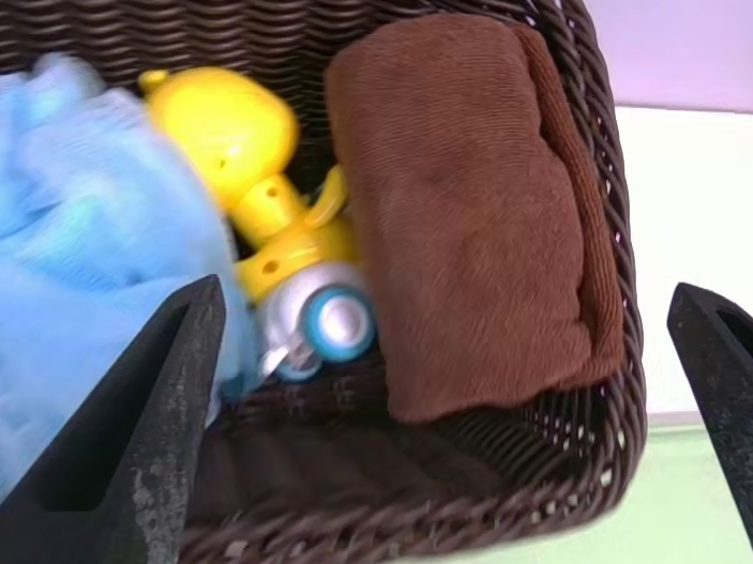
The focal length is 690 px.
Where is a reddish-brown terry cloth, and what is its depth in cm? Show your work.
Location: (461, 152)
Opposite edges: (436, 15), (517, 404)
Size in the image = sqrt((517 - 436)**2 + (404 - 15)**2) = 397 px
Real size ~ 12.9 cm
Depth = focal length * real size / size in the image = 690 * 12.9 / 397 = 22.4 cm
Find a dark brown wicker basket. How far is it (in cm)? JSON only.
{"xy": [336, 489], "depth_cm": 21.5}
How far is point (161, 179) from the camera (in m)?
0.199
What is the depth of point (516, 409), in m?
0.267
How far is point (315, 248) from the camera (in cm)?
25.4
